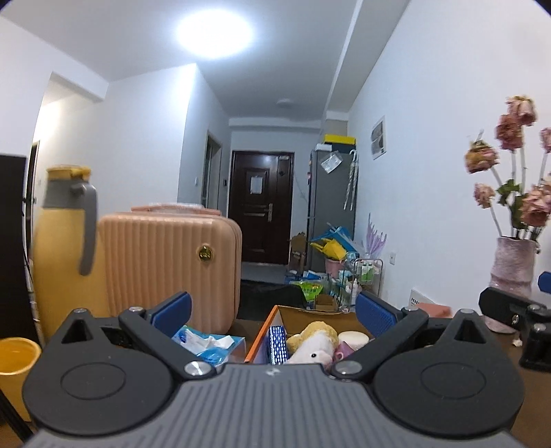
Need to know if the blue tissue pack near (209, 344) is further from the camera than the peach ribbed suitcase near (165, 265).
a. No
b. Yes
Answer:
a.
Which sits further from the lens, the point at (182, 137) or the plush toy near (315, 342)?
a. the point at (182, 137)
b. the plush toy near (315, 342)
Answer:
a.
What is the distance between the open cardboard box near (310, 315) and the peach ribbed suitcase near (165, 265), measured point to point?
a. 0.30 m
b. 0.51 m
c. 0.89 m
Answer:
a.
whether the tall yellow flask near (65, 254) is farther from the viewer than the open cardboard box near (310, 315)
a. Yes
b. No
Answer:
b.
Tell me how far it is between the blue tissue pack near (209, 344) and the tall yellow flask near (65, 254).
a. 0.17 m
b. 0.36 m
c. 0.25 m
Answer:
c.
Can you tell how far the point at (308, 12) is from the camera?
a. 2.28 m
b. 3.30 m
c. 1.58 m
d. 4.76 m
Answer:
c.
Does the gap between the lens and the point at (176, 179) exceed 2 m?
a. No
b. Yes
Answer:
b.
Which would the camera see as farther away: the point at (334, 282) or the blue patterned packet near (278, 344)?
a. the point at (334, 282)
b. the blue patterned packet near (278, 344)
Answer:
a.
